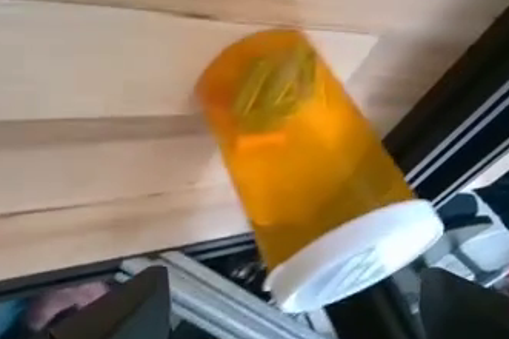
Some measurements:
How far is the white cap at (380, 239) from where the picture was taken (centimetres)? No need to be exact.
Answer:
From the lens, the white cap at (380, 239) is about 11 centimeters away.
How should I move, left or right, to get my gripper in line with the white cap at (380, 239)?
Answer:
From the hand's current position, the white cap at (380, 239) is to the right.
